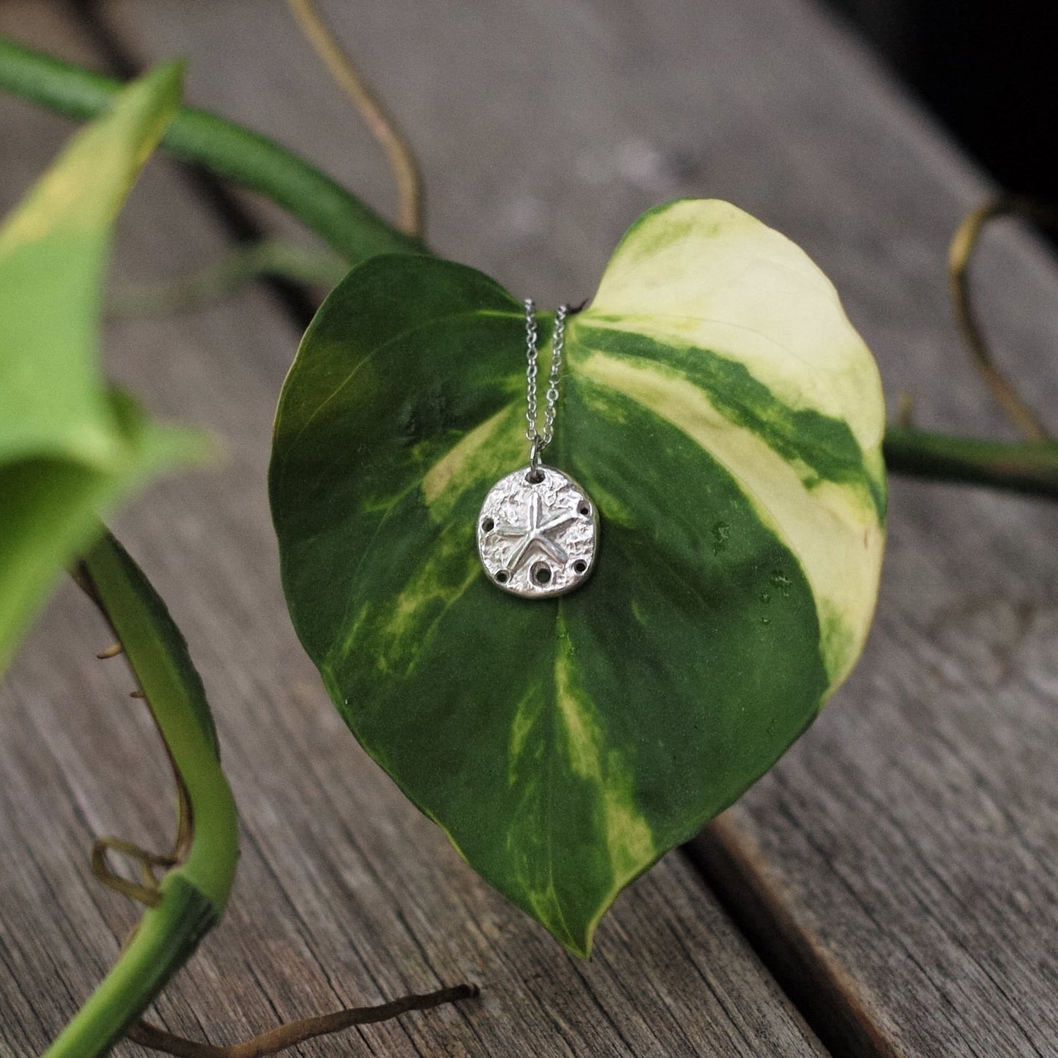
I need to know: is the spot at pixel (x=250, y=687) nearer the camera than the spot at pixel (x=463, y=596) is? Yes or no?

no

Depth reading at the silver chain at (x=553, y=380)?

approx. 8.7 inches

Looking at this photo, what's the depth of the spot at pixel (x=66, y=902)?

approx. 9.9 inches

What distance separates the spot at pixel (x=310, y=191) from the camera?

approx. 10.5 inches

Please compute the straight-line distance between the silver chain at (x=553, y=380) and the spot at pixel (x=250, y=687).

approx. 4.0 inches

